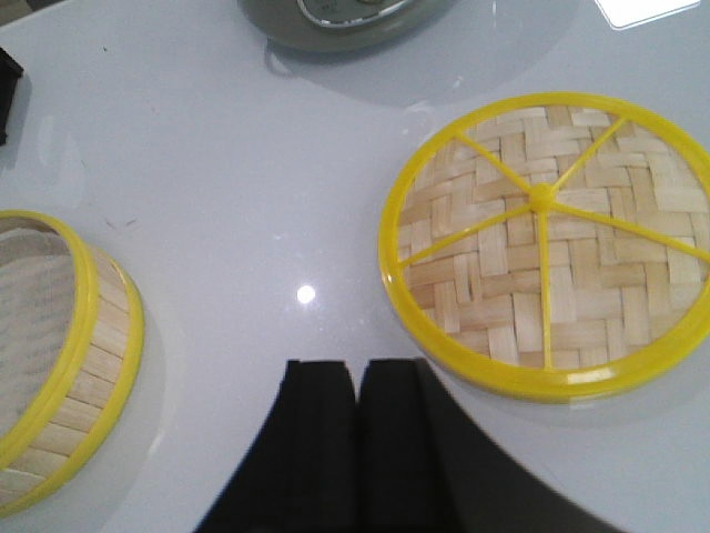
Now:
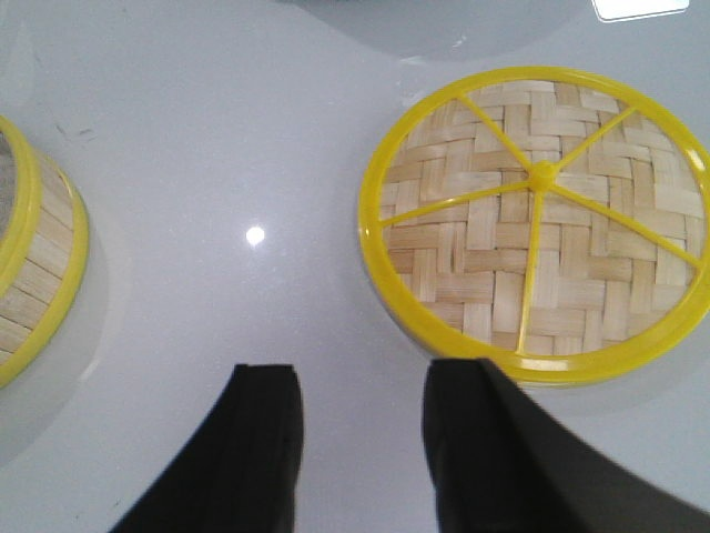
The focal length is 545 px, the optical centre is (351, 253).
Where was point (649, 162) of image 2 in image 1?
[646, 167]
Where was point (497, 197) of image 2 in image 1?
[503, 223]
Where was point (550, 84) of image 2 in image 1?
[541, 109]
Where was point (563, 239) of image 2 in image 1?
[571, 254]
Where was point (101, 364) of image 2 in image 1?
[166, 431]
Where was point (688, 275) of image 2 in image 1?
[702, 271]
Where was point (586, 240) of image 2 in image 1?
[594, 251]
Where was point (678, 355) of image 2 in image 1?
[709, 350]
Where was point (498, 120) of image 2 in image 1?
[495, 151]
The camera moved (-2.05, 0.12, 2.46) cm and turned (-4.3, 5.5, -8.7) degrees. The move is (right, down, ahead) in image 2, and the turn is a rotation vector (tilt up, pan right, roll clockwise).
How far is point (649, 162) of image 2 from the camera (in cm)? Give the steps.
Same point in image 1: (646, 167)
Lens distortion: small
With the camera's turn undone = (646, 167) rotated by (4.3, -5.5, 8.7) degrees = (597, 170)
Disparity in x = 597 - 649 = -52 px
Pixels from centre = 597 - 351 = 246 px
Depth = (focal length * move right - pixels from centre * move ahead) / disparity = (545 * (-2.05) - 246 * 2.46) / (-52) = (-1117.25 - 605.16) / (-52) = -1722.41 / (-52) = 33.1 cm
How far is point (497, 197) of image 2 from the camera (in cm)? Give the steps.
Same point in image 1: (503, 223)
Lens distortion: small
With the camera's turn undone = (503, 223) rotated by (4.3, -5.5, 8.7) degrees = (455, 202)
Disparity in x = 455 - 497 = -42 px
Pixels from centre = 455 - 351 = 104 px
Depth = (focal length * move right - pixels from centre * move ahead) / disparity = (545 * (-2.05) - 104 * 2.46) / (-42) = (-1117.25 - 255.84) / (-42) = -1373.09 / (-42) = 32.7 cm
